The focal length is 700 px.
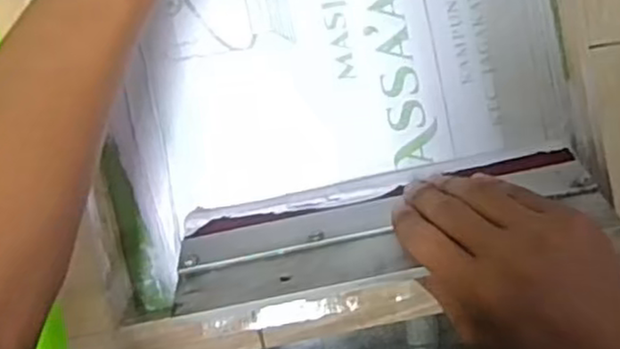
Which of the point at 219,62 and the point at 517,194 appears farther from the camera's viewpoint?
the point at 219,62

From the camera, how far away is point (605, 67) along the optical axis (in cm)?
39.5

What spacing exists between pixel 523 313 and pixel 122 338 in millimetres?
231

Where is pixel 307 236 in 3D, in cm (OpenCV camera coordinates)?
(0.0, 3.6, 40.0)

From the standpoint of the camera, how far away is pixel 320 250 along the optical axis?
0.388 metres

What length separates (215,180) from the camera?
0.456 m

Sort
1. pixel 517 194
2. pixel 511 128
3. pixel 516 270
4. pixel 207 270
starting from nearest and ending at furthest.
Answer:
pixel 516 270, pixel 517 194, pixel 207 270, pixel 511 128

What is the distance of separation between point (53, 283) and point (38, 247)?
23 millimetres

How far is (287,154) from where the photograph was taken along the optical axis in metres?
0.455

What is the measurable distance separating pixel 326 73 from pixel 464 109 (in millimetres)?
90

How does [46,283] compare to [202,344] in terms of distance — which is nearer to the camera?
[46,283]

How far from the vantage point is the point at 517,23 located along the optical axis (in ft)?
1.439

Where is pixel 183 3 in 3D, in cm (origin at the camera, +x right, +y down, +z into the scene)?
(-7.6, -10.5, 45.6)

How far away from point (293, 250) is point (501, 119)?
0.519 ft

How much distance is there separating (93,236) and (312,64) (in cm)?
16.7

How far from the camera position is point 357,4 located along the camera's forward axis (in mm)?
447

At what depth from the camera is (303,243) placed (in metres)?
0.396

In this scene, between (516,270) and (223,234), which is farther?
(223,234)

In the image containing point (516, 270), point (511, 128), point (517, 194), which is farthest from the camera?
point (511, 128)

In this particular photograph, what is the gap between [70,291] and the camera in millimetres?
418

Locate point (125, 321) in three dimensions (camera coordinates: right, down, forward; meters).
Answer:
(-0.110, 0.090, 0.435)

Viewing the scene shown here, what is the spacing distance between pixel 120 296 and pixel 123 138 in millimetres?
98

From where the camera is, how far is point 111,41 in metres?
0.355
